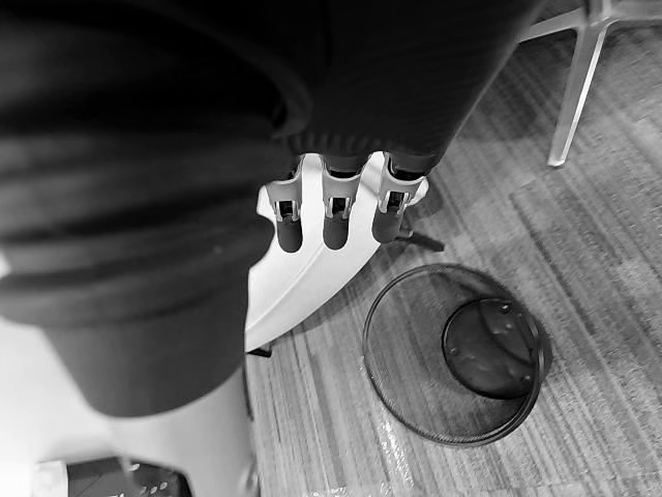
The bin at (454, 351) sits 60.0 cm from the camera.
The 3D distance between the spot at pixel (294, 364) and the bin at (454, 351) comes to 50.3 cm.
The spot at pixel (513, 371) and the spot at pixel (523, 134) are 42.2 cm apart.
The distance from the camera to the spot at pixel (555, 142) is 53.0 cm.
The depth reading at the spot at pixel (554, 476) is 48.1 cm.
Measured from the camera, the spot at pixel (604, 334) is 46.5 cm away.
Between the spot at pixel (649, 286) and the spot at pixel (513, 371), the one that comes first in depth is the spot at pixel (649, 286).
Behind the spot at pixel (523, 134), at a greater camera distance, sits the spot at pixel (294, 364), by 37.6 cm.
